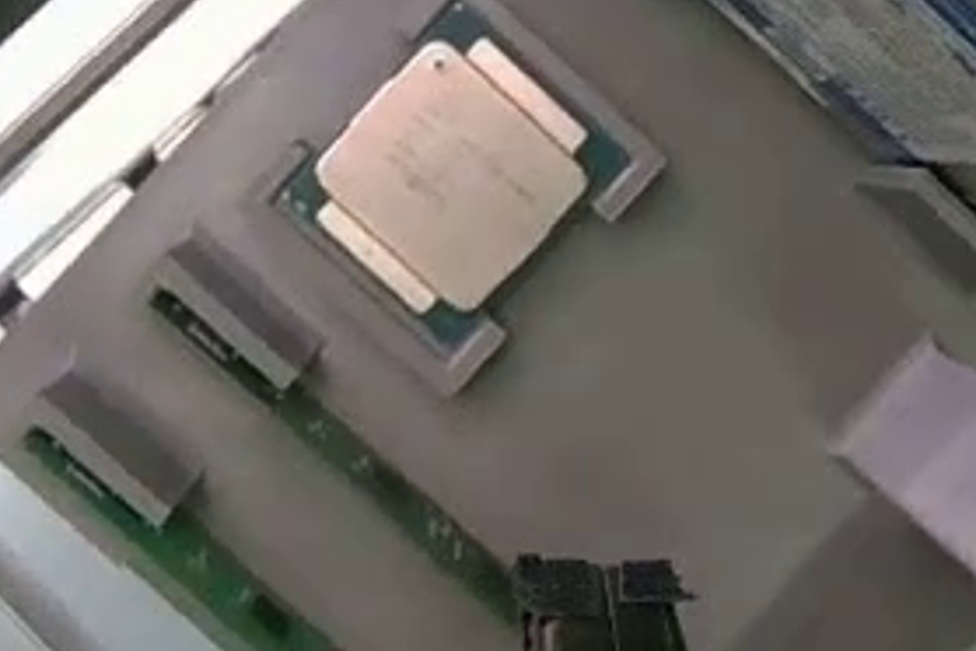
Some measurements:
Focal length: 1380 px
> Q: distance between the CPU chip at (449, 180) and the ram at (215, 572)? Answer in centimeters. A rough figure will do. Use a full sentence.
distance from the CPU chip at (449, 180) to the ram at (215, 572) is roughly 9 centimeters
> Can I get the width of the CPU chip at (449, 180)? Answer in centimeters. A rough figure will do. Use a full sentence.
The CPU chip at (449, 180) is approximately 4 centimeters in width.
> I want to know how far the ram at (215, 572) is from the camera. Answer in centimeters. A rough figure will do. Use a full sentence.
From the lens, the ram at (215, 572) is about 27 centimeters away.
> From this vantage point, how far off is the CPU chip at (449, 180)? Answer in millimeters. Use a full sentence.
The camera sees the CPU chip at (449, 180) at a depth of 269 millimeters.
